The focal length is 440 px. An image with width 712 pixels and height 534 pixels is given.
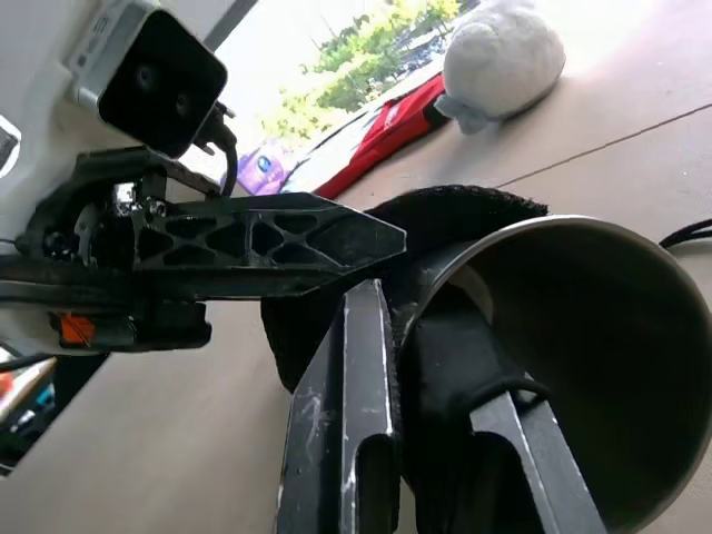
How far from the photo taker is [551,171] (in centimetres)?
23.8

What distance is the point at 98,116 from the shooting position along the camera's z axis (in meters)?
0.145

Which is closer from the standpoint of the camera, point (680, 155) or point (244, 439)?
point (680, 155)

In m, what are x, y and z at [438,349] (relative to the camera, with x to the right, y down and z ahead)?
(0.013, 0.012, 0.066)

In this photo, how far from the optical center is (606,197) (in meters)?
0.193

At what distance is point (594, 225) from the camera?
0.265ft

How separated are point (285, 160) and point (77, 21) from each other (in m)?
0.565

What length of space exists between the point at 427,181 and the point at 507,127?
2.66 inches

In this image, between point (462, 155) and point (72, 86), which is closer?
point (72, 86)

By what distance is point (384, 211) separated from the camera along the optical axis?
4.29 inches

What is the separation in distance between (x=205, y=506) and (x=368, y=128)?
41.2 centimetres

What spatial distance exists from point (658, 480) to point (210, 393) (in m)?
0.286

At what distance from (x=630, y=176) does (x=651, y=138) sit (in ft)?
0.085

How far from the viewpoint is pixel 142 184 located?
5.43 inches

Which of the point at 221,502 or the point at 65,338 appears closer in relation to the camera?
the point at 65,338

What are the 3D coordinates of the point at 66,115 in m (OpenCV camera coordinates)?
(-0.096, -0.050, 0.144)

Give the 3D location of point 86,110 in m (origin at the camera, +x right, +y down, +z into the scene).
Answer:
(-0.090, -0.053, 0.147)

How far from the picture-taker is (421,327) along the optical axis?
0.072 meters

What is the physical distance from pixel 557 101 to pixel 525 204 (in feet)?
0.747

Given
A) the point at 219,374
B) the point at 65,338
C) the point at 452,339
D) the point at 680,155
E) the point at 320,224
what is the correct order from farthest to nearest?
the point at 219,374
the point at 680,155
the point at 65,338
the point at 320,224
the point at 452,339

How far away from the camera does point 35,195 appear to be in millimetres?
142

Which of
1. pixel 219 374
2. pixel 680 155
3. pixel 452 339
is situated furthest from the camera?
pixel 219 374

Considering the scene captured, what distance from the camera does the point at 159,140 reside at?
0.162 meters
